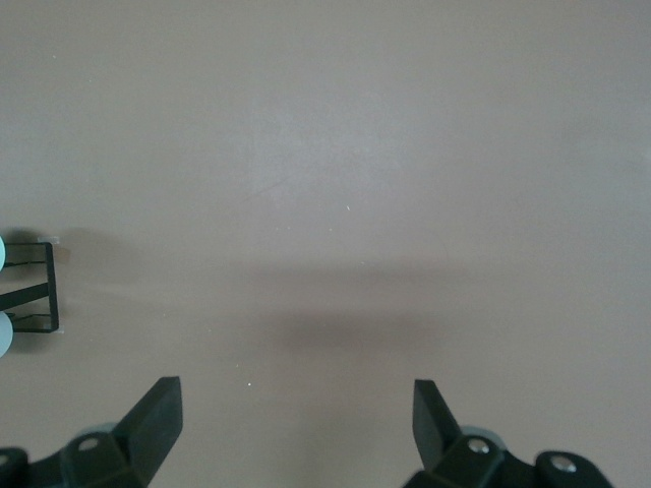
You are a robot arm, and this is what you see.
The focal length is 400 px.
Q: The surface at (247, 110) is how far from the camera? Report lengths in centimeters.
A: approx. 54.0 centimeters
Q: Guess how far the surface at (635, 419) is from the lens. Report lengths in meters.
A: approx. 0.587 meters
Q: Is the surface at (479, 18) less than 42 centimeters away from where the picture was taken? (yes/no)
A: no
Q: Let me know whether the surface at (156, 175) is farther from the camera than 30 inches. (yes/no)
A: no
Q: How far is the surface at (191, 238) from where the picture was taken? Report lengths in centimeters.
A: approx. 56.3 centimeters
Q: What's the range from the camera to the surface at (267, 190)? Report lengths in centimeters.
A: approx. 55.3 centimeters
